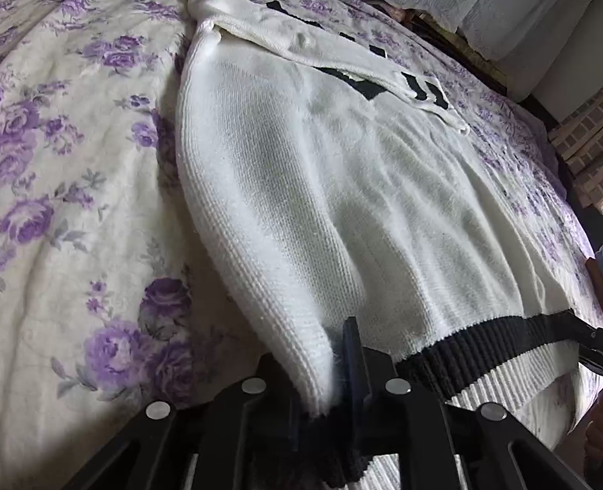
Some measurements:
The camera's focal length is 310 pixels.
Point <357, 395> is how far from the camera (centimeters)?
~7.6 centimeters

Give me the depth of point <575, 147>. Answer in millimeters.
~606 millimeters

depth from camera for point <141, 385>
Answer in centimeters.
~7.6 centimeters

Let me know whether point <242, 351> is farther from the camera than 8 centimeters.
yes

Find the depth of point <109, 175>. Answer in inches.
~3.9 inches

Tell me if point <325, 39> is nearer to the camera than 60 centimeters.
yes

